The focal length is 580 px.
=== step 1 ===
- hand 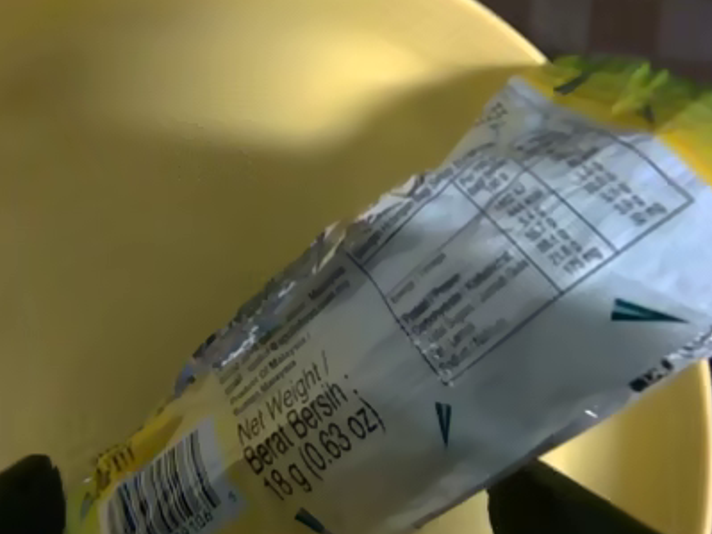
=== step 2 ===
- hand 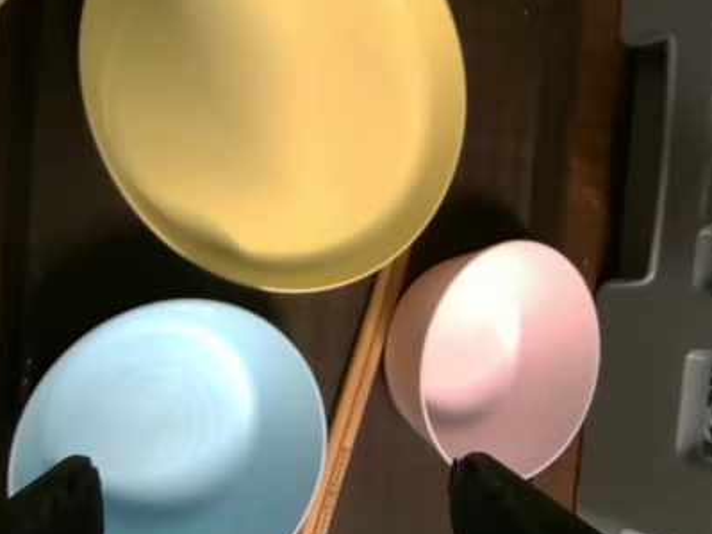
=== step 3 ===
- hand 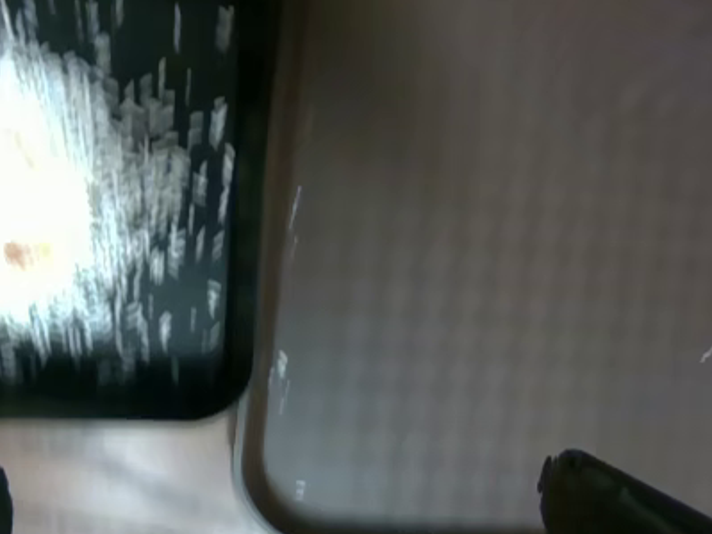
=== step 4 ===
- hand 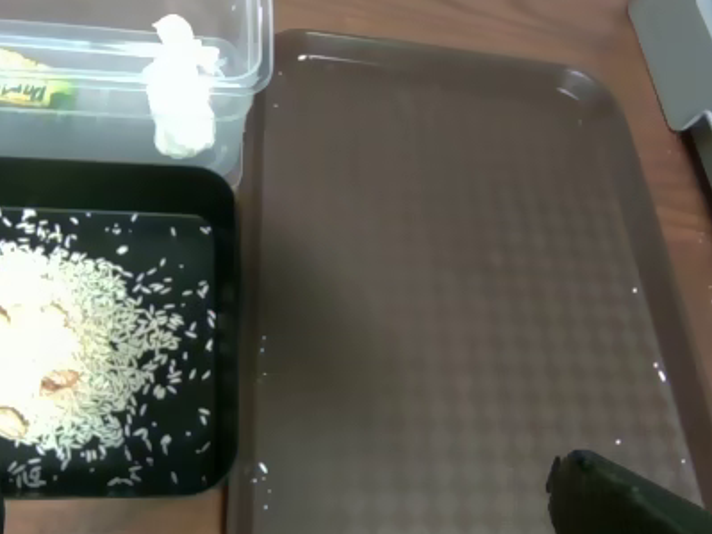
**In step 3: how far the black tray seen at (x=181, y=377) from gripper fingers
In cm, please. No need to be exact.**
about 17cm

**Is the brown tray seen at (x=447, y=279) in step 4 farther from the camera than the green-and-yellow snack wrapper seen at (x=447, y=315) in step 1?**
yep

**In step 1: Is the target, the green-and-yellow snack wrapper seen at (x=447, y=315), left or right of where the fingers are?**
right

